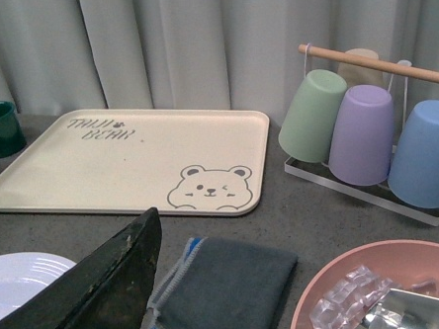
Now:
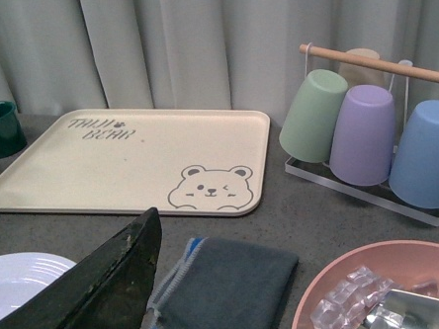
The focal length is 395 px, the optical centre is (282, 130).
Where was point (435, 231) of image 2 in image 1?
[434, 231]
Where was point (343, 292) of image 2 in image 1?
[342, 292]
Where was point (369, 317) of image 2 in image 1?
[368, 316]
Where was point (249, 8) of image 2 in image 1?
[248, 8]
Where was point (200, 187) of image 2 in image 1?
[199, 187]
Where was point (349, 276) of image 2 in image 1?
[348, 275]
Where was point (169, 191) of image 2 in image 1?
[168, 191]
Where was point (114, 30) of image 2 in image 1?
[113, 30]
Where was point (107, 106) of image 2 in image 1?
[106, 106]
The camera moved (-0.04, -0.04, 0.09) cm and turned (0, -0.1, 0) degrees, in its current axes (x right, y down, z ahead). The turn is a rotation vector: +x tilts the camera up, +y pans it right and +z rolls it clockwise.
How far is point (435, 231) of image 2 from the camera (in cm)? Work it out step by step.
Match in image 1: (434, 231)
Lens distortion: small
Corrected for the turn = (434, 231) rotated by (0, 0.1, 0) degrees = (435, 231)
Shift in x = 435 − 435 = 0 px, too small to triangulate
Depth by eye ≈ 48.2 cm
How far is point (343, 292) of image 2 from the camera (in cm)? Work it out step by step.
Match in image 1: (342, 292)
Lens distortion: small
Corrected for the turn = (342, 292) rotated by (0, 0.1, 0) degrees = (343, 292)
Shift in x = 343 − 343 = 0 px, too small to triangulate
Depth by eye ≈ 31.3 cm
